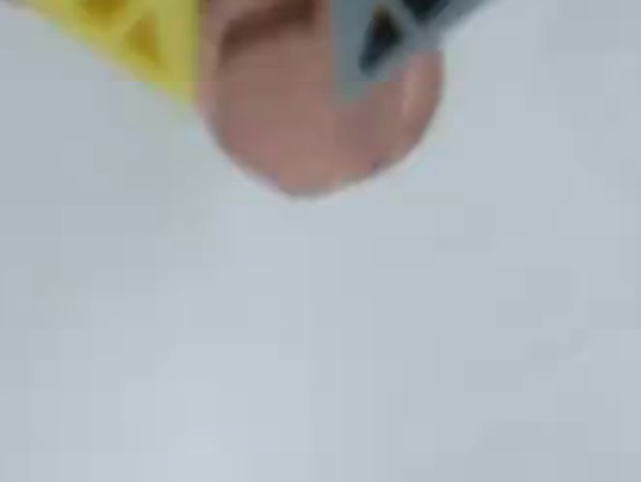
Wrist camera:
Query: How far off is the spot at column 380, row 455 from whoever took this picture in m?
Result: About 0.276 m
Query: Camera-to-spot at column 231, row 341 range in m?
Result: About 0.290 m
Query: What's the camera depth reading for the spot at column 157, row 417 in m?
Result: About 0.274 m
